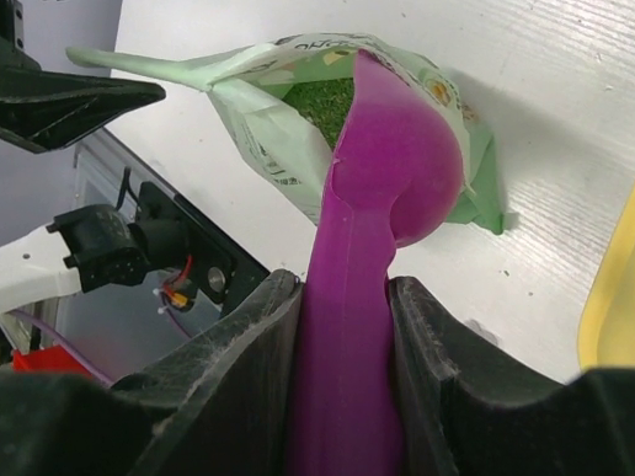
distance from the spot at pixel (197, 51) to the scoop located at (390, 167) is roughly 20.5 in
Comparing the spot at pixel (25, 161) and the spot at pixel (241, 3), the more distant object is the spot at pixel (25, 161).
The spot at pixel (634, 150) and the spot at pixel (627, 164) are 0.4 in apart.
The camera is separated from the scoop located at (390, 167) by 6.4 in.
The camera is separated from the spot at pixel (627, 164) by 13.2 in.
